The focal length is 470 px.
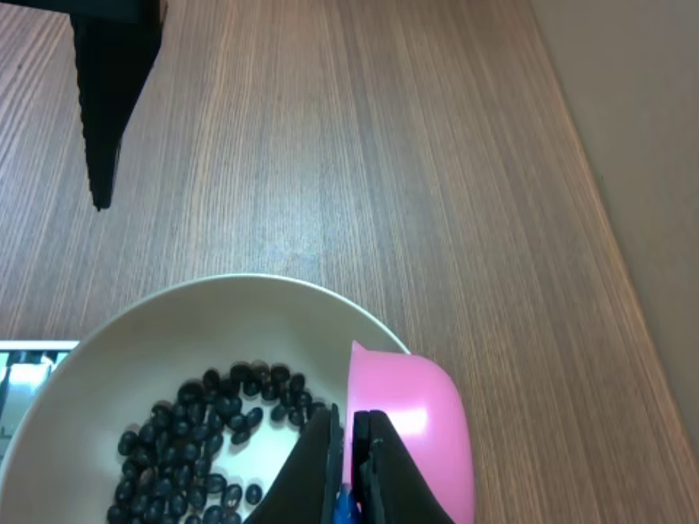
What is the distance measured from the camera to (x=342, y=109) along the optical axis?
42.2 cm

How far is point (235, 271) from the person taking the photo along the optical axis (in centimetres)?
32.2

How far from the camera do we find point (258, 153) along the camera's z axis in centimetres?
37.5

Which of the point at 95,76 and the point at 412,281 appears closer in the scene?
the point at 95,76

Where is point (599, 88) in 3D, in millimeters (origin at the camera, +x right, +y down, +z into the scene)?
(254, -177, 474)

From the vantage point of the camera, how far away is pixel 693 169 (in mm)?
369

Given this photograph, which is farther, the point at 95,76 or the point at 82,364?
the point at 82,364

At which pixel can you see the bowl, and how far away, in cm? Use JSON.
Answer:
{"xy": [124, 363], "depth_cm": 20.6}

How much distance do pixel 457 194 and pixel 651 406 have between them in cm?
22.2

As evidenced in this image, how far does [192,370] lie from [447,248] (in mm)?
219

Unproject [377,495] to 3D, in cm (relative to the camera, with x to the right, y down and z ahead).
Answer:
(0.4, 3.1, 6.2)

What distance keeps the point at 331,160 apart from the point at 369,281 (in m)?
0.112

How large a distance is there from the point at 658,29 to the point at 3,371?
1.806 feet

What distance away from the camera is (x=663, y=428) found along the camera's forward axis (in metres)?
0.346

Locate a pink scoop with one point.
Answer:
(409, 415)

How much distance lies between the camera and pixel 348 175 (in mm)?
388

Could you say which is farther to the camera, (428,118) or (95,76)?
(428,118)

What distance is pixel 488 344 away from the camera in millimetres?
344

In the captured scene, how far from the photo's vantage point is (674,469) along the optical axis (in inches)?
13.09
